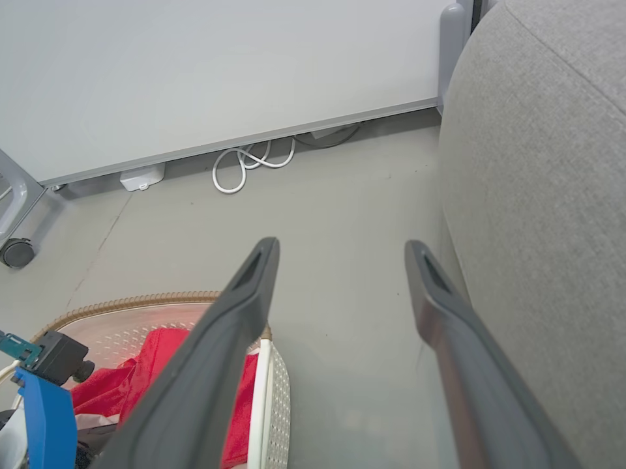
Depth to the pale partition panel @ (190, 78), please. The distance from the camera to the pale partition panel @ (190, 78) is 593 mm.
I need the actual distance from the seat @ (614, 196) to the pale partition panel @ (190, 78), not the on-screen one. The real-world distance between the seat @ (614, 196) and the pale partition panel @ (190, 78) is approximately 646 mm.
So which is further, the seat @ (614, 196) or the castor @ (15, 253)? Comparing the seat @ (614, 196) with the castor @ (15, 253), the object at greater depth is the castor.
